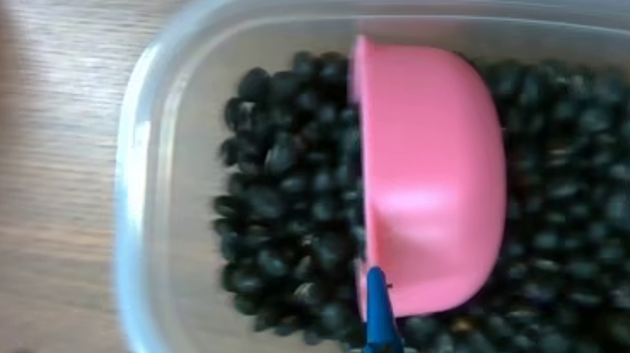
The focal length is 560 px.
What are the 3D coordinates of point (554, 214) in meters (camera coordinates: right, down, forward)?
(0.070, 0.011, 0.153)

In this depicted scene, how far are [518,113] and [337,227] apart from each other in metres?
0.063

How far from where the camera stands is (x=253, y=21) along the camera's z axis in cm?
14.4

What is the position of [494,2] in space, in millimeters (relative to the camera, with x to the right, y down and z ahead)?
(42, -40, 124)

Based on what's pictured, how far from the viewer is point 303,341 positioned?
0.576 ft

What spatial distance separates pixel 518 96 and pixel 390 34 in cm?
4.2

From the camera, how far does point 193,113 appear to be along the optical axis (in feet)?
0.512

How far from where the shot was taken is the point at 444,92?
130mm

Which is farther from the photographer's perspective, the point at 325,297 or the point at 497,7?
the point at 325,297

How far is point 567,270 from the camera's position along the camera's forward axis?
0.501 feet

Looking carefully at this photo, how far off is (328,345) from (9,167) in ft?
0.525

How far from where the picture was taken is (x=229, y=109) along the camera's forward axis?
16.8cm

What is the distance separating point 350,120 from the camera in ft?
0.517

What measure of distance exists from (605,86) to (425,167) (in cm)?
6.1

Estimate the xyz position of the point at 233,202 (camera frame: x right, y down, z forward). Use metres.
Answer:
(-0.023, 0.008, 0.170)

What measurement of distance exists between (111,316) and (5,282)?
0.164 feet

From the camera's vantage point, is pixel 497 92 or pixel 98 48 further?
pixel 98 48

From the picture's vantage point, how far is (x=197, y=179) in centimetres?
16.9

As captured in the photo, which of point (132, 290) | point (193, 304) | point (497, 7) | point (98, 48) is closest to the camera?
point (497, 7)

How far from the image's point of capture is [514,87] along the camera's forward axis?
15.3 centimetres

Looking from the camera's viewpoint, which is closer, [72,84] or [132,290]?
[132,290]

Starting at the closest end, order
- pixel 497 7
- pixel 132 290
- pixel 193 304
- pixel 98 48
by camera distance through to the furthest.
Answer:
1. pixel 497 7
2. pixel 132 290
3. pixel 193 304
4. pixel 98 48

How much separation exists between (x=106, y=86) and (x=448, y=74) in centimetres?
15.2
